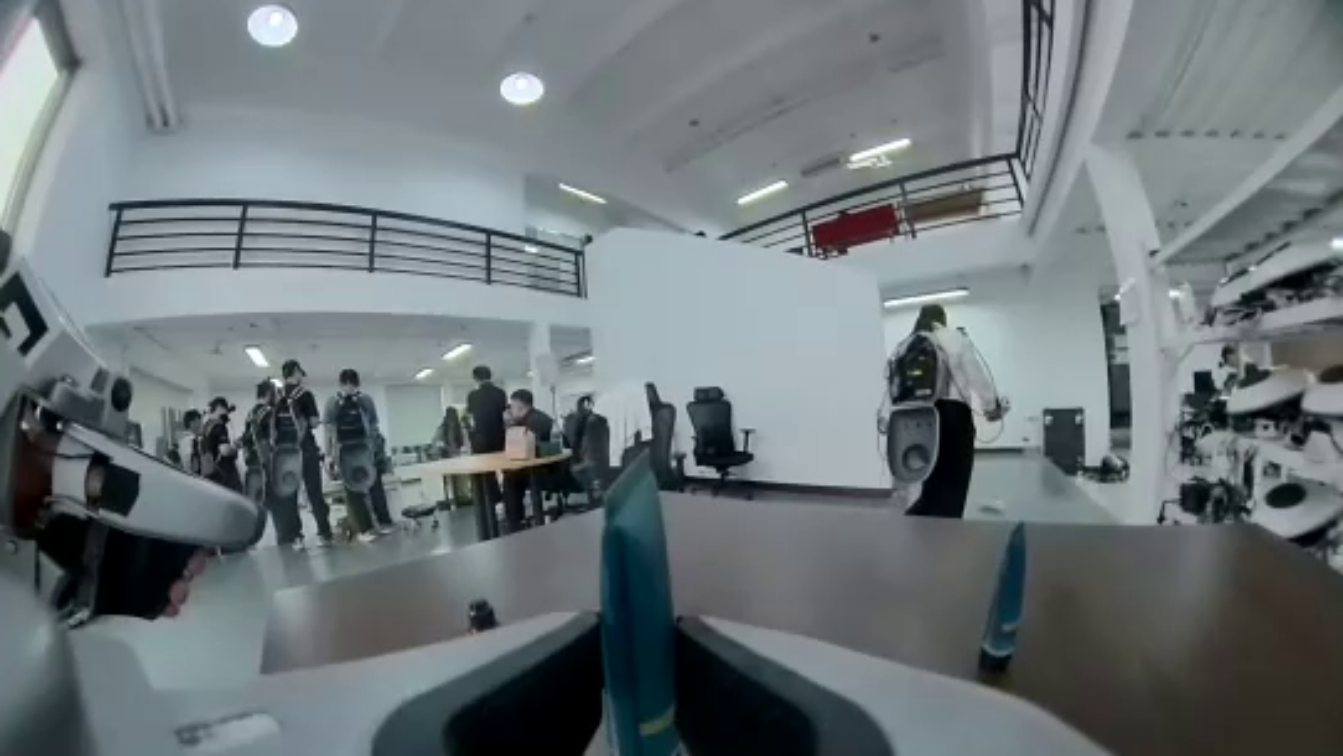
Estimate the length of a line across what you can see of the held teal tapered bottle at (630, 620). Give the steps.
Physical size ≈ 2.1 cm
Edge pixels: (601, 622), (676, 619)
Size in the image = √((676 − 601)² + (622 − 619)²) = 75 px
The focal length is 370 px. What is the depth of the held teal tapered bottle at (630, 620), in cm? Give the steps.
Distance from the camera = focal length × physical size / size in the image = 370 × 2.1 / 75 = 10.4 cm
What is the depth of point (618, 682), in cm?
9.6
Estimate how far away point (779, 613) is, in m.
0.333
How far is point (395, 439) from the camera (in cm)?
660.0
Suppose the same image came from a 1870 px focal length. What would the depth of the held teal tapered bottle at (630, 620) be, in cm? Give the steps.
Distance from the camera = focal length × physical size / size in the image = 1870 × 2.1 / 75 = 52.4 cm
